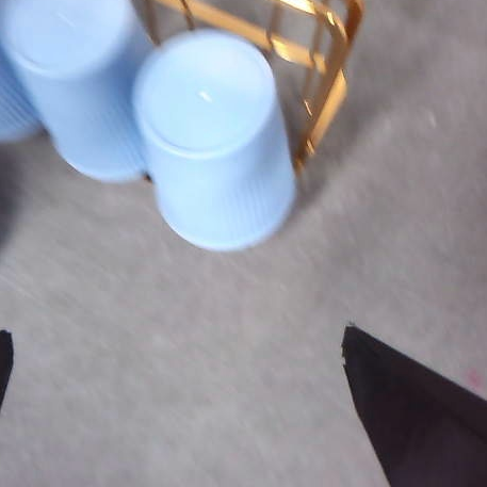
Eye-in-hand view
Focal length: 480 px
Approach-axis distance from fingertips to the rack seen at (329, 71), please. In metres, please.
roughly 0.101 m
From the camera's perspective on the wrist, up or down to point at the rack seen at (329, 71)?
up
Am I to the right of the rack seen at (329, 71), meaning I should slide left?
no
